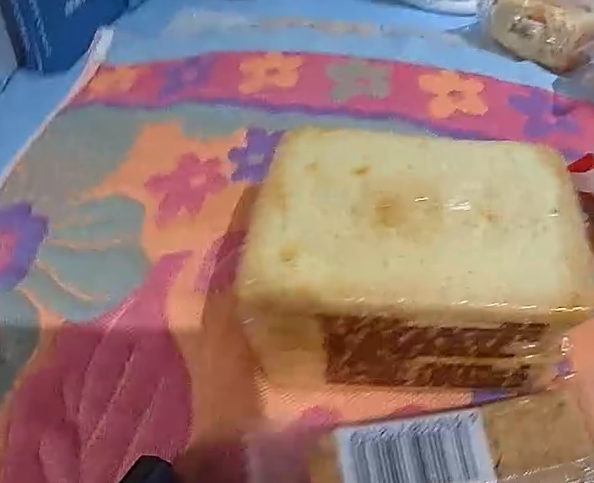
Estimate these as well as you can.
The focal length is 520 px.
(1) The surface at <316, 386> or the surface at <84, 168>, which one's closer?
1: the surface at <316, 386> 2: the surface at <84, 168>
Solution: 1
(2) Out of the surface at <567, 379> and the surface at <530, 49>, which one is the farther away?
1: the surface at <567, 379> 2: the surface at <530, 49>
Solution: 2
(3) Guess how far the surface at <355, 377> is from the lens.
1: 415 mm 2: 116 mm 3: 219 mm
Solution: 2
(4) I'd like the distance from the camera to the surface at <413, 456>.
1: 60 mm 2: 98 mm
Solution: 2
